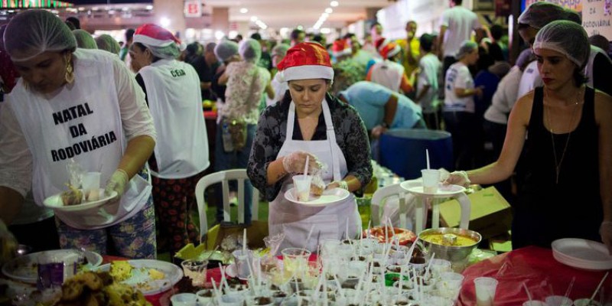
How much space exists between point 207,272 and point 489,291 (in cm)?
115

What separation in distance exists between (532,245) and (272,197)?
140 cm

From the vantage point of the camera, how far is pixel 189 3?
1819 cm

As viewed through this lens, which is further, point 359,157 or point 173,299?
point 359,157

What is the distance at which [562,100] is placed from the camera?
279 cm

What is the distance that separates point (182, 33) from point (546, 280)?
635 cm

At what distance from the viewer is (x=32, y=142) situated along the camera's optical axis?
100 inches

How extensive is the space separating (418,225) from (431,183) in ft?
2.05

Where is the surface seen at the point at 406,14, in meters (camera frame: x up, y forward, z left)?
(3.98, 15.73, -2.90)

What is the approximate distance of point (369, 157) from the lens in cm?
304

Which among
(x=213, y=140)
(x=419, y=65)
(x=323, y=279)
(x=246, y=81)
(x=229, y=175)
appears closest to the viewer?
(x=323, y=279)

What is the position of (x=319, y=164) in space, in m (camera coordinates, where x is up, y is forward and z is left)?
(-0.06, 2.69, -0.07)

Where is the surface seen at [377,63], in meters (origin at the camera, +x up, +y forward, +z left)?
(1.27, 7.76, -1.02)

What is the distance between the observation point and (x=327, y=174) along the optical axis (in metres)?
3.00

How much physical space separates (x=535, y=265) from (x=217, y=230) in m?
1.76

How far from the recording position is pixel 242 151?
19.1ft

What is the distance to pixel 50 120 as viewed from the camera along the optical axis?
254cm

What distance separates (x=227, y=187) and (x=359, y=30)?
22.5 metres

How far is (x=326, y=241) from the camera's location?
232 cm

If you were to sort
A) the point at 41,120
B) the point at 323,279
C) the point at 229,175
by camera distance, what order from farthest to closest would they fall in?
1. the point at 229,175
2. the point at 41,120
3. the point at 323,279

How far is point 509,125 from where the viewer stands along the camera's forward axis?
2.91 meters

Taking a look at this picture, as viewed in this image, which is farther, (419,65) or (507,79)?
(419,65)

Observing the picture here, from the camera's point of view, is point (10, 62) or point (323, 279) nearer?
point (323, 279)
